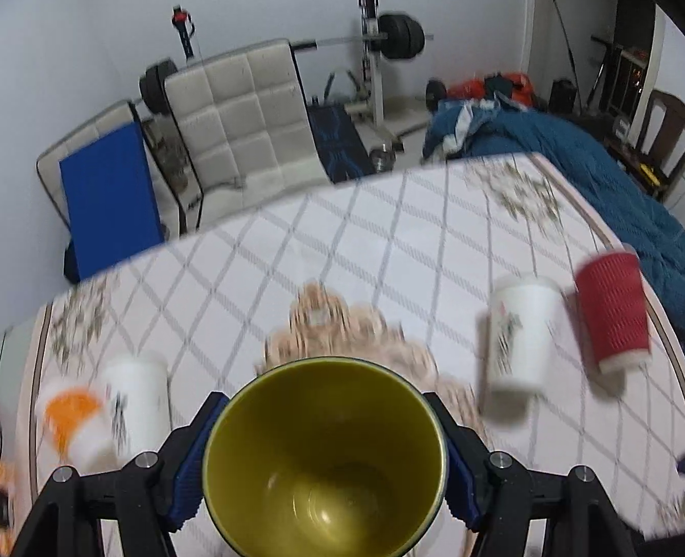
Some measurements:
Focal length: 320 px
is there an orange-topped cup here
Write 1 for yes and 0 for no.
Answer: 1
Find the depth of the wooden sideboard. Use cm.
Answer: I don't see the wooden sideboard anywhere in the frame.
